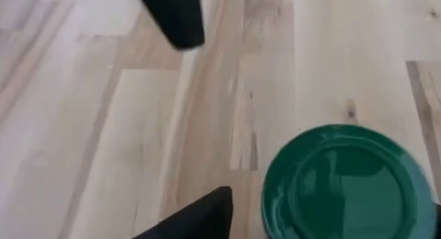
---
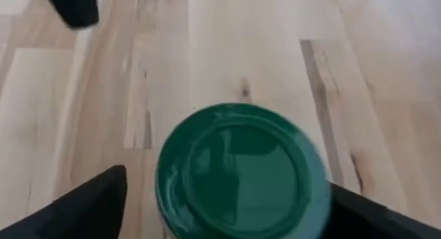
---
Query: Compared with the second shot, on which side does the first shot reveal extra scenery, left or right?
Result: left
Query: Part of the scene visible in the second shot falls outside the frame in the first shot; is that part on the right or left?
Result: right
